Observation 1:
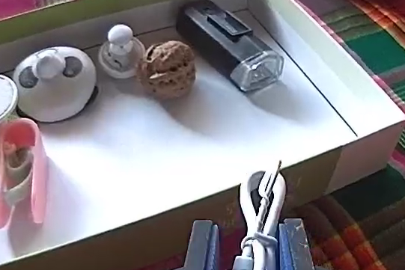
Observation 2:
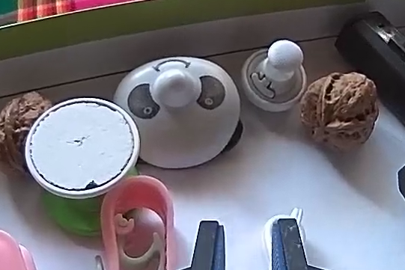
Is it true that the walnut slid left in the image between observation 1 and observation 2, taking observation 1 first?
no
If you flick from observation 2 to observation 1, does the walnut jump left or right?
left
